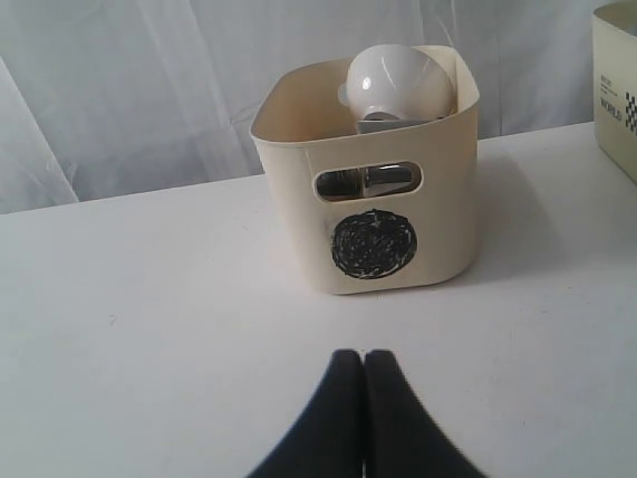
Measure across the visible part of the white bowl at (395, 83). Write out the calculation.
Real size: about 10.3 cm
Opposite edges: (346, 82), (451, 82)
Size in pixels = 451 - 346 = 105 px
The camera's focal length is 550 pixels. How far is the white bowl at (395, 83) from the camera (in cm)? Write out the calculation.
Distance = focal length * real size / size in pixels = 550 * 10.3 / 105 = 54.0 cm
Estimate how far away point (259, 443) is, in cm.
34.0
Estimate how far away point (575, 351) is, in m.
0.365
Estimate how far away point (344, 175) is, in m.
0.411
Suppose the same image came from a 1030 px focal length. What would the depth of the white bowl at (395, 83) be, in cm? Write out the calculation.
Distance = focal length * real size / size in pixels = 1030 * 10.3 / 105 = 101.0 cm
